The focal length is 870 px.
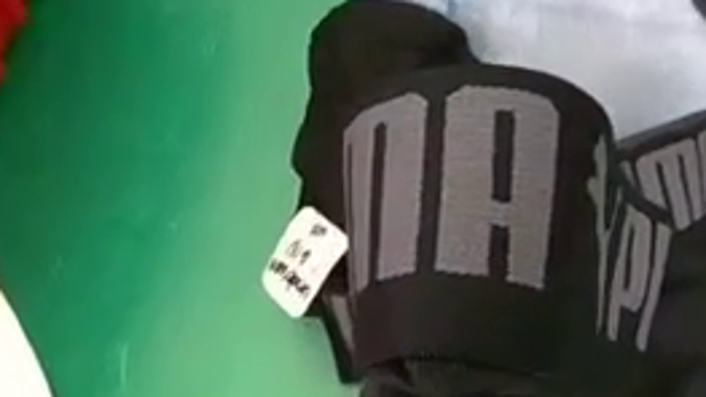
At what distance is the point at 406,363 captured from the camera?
11.1cm

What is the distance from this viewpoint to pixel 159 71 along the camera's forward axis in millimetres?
428

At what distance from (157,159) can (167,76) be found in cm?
4.3

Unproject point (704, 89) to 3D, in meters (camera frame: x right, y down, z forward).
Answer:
(0.127, -0.039, 0.323)

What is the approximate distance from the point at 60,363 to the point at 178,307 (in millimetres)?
60

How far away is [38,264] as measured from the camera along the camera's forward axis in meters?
0.403

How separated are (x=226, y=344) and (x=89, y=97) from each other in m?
0.144

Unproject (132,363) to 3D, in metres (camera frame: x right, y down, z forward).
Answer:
(-0.099, 0.074, 0.381)

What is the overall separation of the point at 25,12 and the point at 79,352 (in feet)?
0.596

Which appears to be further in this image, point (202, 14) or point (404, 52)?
point (202, 14)

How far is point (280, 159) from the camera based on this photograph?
40.4 centimetres

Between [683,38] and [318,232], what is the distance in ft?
0.510

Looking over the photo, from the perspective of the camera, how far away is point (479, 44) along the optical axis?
0.357m

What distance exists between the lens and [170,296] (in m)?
0.389

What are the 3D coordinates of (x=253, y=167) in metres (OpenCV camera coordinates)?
(-0.046, -0.014, 0.404)

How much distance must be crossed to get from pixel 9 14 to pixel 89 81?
0.165ft

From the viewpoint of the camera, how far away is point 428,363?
0.109 m

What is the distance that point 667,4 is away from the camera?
33.7cm

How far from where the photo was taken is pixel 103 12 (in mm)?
443
